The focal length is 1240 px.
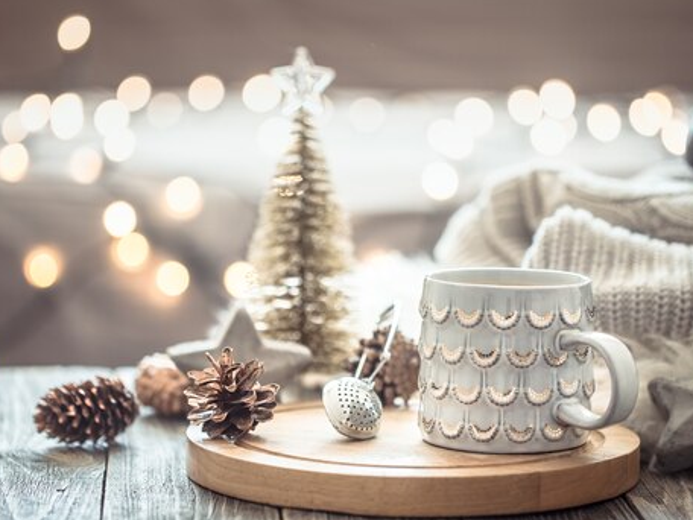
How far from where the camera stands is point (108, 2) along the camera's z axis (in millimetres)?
1710

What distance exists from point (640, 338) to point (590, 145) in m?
0.83

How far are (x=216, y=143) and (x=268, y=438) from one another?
95cm

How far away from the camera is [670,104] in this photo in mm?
1783

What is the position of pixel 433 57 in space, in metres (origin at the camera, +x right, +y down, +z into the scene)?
(0.12, -0.29, 1.75)

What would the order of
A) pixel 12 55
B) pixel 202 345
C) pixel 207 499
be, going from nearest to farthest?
1. pixel 207 499
2. pixel 202 345
3. pixel 12 55

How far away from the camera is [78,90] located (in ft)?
5.65

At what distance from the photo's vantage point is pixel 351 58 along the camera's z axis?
68.4 inches

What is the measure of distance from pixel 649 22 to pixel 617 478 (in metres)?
1.08

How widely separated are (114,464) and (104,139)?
2.97ft

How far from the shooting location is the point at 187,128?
1760mm

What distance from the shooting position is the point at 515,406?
812mm

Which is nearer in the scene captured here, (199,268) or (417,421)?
(417,421)

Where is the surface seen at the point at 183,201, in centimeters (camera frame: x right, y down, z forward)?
(-23, -8, 171)

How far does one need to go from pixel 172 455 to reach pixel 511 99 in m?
1.00

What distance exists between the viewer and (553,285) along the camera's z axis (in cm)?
87

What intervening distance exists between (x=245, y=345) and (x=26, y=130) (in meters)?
0.84

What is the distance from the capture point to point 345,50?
68.3 inches

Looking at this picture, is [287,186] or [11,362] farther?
[11,362]

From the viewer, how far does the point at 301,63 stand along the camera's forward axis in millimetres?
1117

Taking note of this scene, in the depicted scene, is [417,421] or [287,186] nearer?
[417,421]

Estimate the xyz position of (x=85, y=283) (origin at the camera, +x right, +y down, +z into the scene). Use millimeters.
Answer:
(-365, 33, 1731)

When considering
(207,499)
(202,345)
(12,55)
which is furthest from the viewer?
(12,55)
